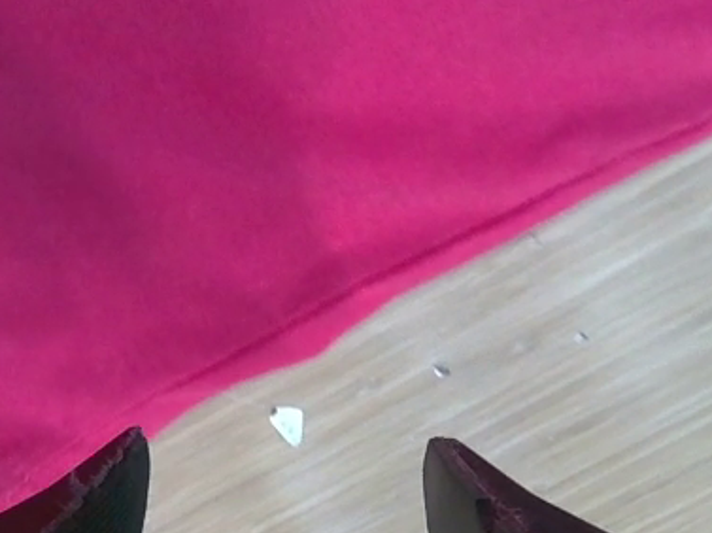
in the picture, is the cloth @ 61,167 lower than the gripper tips no
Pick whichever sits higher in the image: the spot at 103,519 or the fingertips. the fingertips
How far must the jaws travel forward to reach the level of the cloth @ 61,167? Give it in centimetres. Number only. 4.3
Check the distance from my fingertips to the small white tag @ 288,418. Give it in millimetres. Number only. 63
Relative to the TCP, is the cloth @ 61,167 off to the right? no
